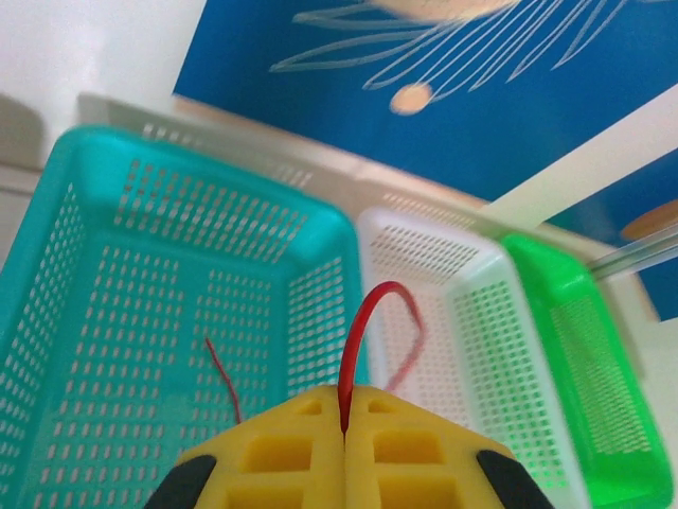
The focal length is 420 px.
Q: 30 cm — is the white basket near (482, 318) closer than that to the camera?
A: No.
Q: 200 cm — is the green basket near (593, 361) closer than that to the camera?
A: Yes.
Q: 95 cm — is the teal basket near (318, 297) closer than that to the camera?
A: Yes.
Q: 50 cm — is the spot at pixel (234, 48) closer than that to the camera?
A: Yes.
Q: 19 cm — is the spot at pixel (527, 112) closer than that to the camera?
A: No.
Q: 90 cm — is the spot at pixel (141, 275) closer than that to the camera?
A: Yes.
